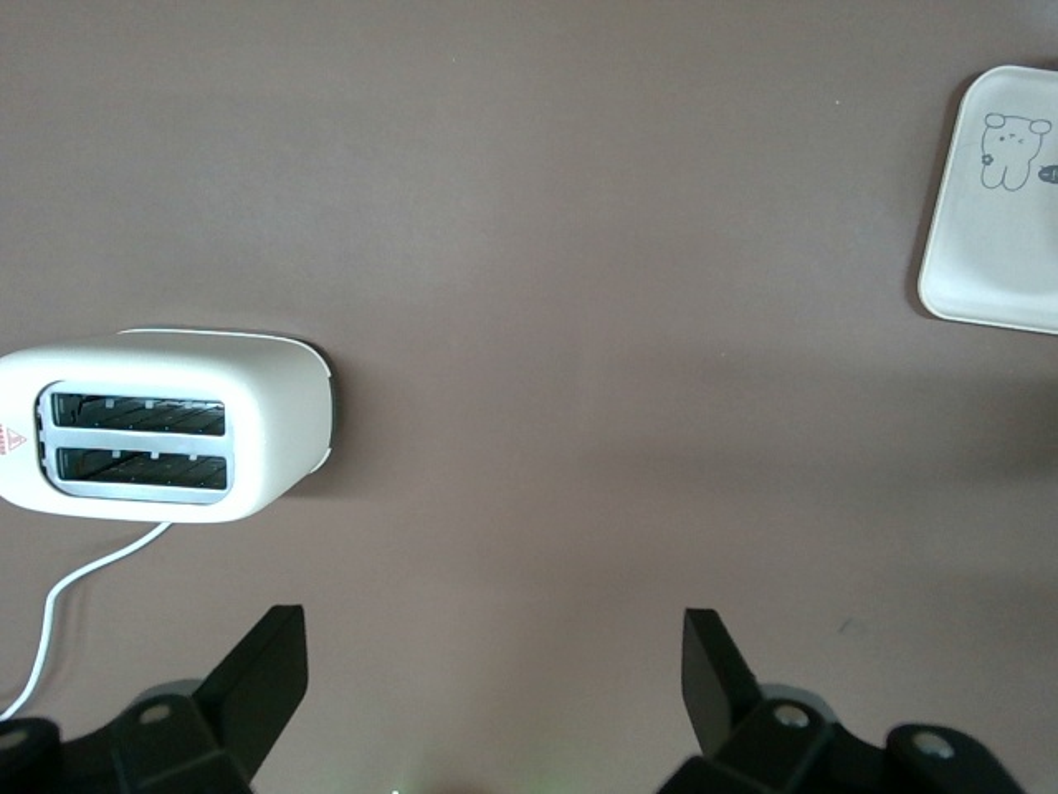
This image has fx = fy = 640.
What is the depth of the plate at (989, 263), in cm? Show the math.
Real size ≈ 22.3 cm
Opposite edges: (988, 71), (988, 325)
Size in pixels = 325 - 71 = 254 px
Distance from the camera = focal length · real size / size in pixels = 640 · 22.3 / 254 = 56.2 cm
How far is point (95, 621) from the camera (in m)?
0.67
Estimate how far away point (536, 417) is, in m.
0.63
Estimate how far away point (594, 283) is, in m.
0.60
